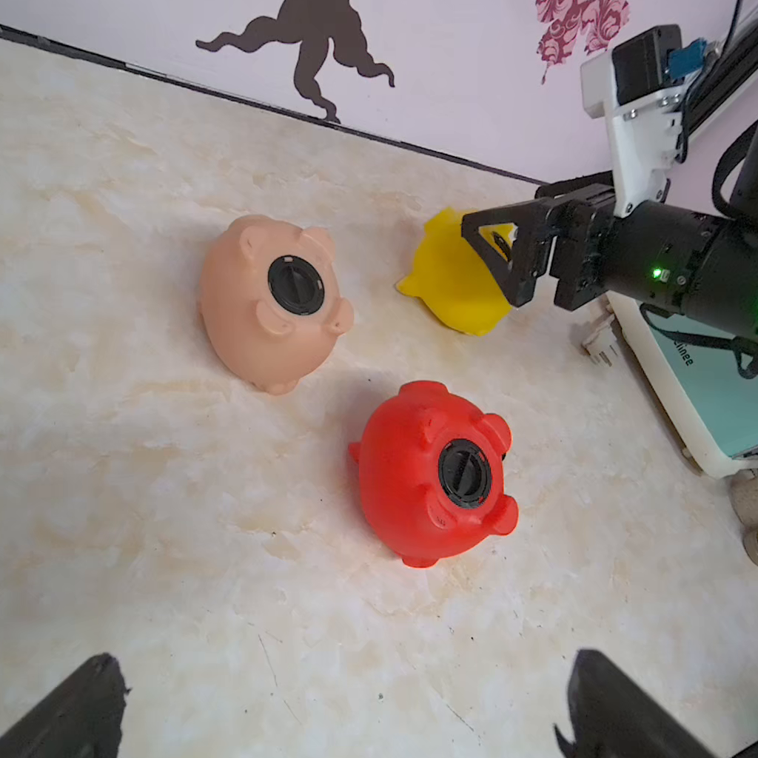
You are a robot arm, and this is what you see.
Moving the red piggy bank at 431,449 toward the peach-pink piggy bank at 278,314: is that a move to the left or to the right in this view? left
To get to the peach-pink piggy bank at 278,314, what vertical direction in the photo does the red piggy bank at 431,449 need to move in? up
